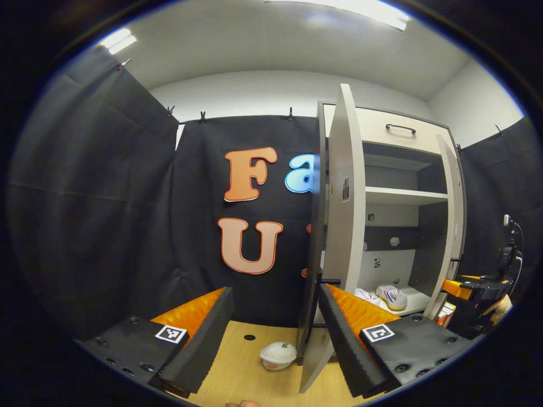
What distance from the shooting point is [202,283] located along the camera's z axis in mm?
819

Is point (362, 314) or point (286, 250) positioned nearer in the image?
point (362, 314)

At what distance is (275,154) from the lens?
34.25 inches

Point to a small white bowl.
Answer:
[278, 355]

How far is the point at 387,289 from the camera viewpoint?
53.9 cm

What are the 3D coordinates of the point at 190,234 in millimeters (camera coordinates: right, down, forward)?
(-412, 179, 839)

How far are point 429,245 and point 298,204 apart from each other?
2.147ft

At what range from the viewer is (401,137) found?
0.407 metres

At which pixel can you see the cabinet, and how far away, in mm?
(405, 186), 648 mm

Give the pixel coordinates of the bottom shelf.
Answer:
(414,302)

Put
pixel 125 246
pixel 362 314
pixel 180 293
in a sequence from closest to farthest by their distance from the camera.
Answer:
1. pixel 362 314
2. pixel 125 246
3. pixel 180 293

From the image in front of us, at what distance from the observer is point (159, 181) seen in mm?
773

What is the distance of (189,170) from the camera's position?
2.858 ft

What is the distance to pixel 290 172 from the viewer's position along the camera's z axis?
0.844m

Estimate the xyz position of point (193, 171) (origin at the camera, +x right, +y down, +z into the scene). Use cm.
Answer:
(-41.0, -19.0, 87.2)

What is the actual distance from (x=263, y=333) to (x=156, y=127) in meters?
1.317

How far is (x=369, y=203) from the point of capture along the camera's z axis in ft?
2.156

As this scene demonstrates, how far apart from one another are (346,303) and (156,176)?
0.916 meters

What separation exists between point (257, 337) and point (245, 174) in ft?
3.088

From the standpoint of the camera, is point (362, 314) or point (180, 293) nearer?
point (362, 314)

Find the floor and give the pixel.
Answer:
[247,373]
